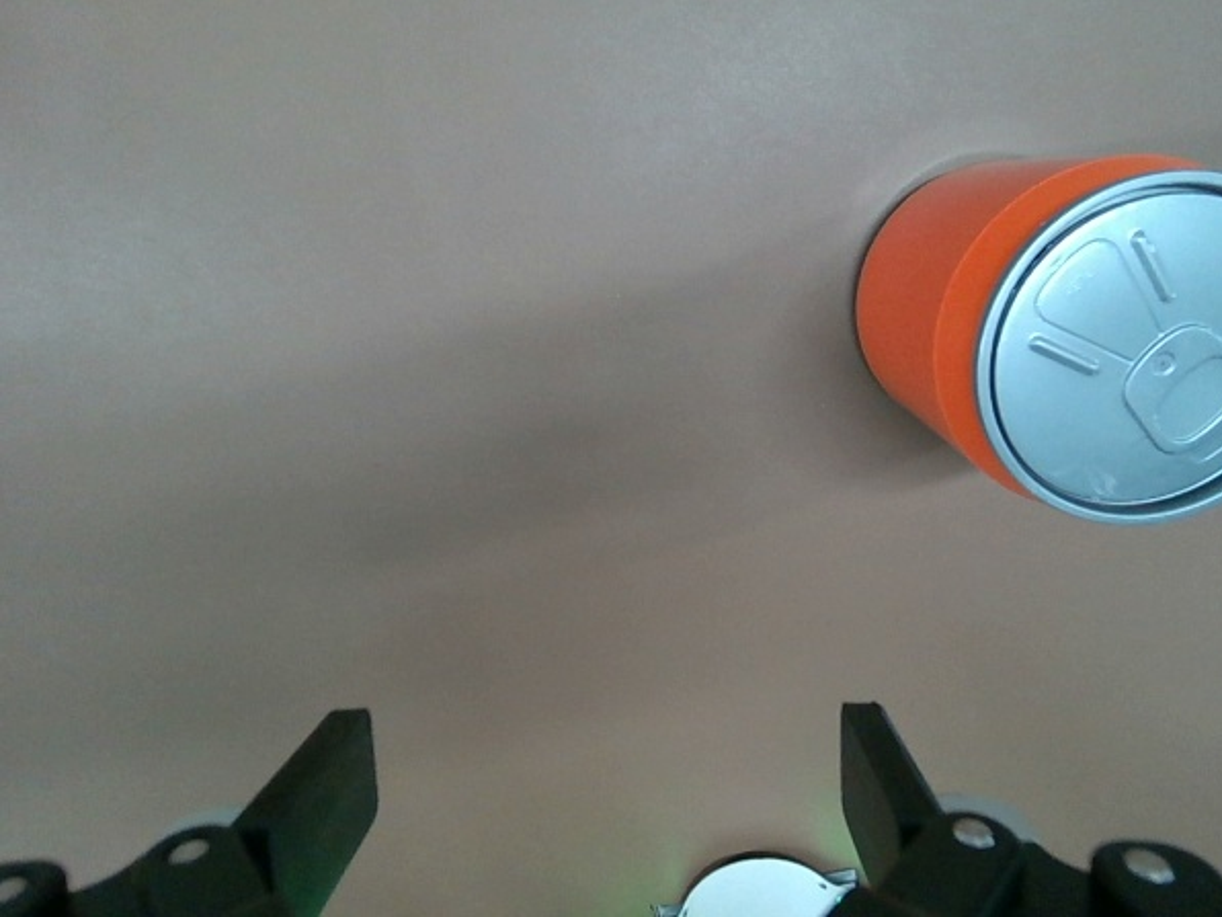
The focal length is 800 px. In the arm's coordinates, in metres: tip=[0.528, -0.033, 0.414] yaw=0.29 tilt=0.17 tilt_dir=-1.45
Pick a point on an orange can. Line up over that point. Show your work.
Orange can: at (1091, 321)
Where the gripper would land: (656, 345)
Error right in the image: about 0.203 m
Error up in the image: about 0.048 m
Image right, in the arm's axes = (cos(yaw), sin(yaw)) = (cos(0.29), sin(0.29)) = (0.958, 0.286)
Image up, in the arm's axes = (-sin(yaw), cos(yaw)) = (-0.286, 0.958)
Move = error right * image right + error up * image up = 0.203 * (0.958, 0.286) + 0.048 * (-0.286, 0.958) = (0.181, 0.104) m
Goal = tip + move = (0.528, -0.033) + (0.181, 0.104) = (0.709, 0.071) m
Distance to move = sqrt(0.181^2 + 0.104^2) = 0.209 m
Lined up already (within 0.02 m)? 0.209 >= 0.02, so no
